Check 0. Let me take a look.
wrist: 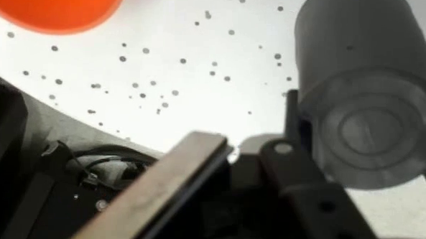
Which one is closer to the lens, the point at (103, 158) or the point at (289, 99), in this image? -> The point at (289, 99).
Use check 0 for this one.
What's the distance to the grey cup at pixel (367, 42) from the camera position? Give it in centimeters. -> 14.7 centimeters.
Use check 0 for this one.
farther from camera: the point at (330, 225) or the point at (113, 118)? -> The point at (113, 118).
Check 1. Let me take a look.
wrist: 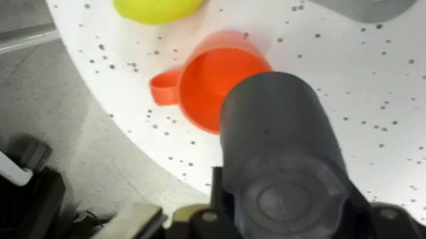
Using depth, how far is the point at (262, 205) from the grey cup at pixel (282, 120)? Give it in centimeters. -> 3.1 centimeters.
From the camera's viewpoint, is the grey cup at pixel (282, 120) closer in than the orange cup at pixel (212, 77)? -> Yes.
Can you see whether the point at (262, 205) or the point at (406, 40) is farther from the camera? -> The point at (406, 40).
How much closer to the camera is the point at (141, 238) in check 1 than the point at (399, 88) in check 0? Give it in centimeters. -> 2.6 centimeters.
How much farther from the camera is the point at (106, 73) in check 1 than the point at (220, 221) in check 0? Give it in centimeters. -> 17.4 centimeters.
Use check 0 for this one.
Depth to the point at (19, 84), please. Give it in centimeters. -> 26.9 centimeters.
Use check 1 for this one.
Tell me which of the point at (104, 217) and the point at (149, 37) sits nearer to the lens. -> The point at (149, 37).
